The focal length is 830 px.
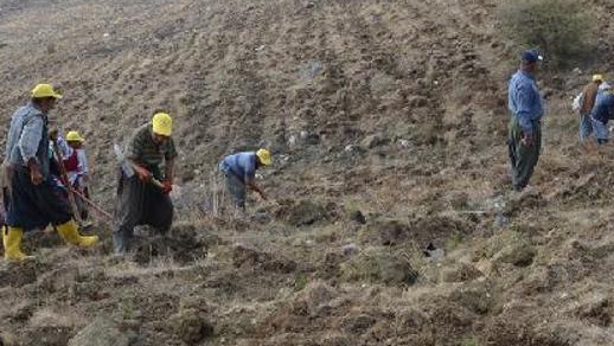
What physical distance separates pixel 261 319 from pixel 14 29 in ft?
112

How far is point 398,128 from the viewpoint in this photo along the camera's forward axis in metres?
13.0

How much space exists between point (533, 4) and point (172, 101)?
24.3 ft

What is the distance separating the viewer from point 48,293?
598 cm

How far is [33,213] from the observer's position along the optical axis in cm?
695

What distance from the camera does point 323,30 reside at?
21.4 m

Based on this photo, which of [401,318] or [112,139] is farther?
[112,139]

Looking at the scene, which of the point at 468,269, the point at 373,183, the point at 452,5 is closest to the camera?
the point at 468,269

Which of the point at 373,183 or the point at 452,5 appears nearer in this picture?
the point at 373,183

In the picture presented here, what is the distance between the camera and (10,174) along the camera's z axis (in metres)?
6.76

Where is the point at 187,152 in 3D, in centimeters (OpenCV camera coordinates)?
(-206, -36, 1437)

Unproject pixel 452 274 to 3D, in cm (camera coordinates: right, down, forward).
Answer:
(94, 66, 545)

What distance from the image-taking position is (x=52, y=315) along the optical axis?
17.5 feet

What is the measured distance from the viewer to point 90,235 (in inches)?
312

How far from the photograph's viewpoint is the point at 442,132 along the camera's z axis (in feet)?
41.0

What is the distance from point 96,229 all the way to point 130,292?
2.51 meters

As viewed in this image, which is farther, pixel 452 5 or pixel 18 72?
pixel 18 72

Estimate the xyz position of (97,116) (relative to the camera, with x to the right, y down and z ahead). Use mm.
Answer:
(-4400, -1184, 17395)

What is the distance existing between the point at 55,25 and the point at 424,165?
27.6m

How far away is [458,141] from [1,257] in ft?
22.1

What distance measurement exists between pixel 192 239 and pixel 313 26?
1556 centimetres

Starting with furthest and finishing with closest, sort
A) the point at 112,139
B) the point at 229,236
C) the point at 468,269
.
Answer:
the point at 112,139
the point at 229,236
the point at 468,269

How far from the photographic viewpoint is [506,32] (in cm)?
1553
